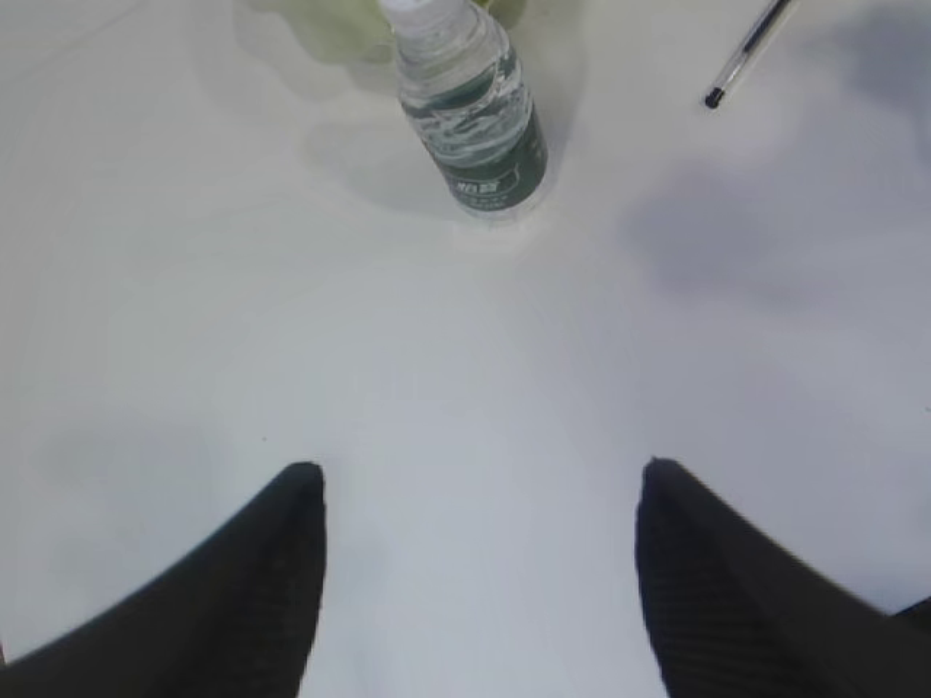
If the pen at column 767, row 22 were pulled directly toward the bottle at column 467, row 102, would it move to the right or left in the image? left
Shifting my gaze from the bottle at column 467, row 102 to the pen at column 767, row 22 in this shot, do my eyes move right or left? right
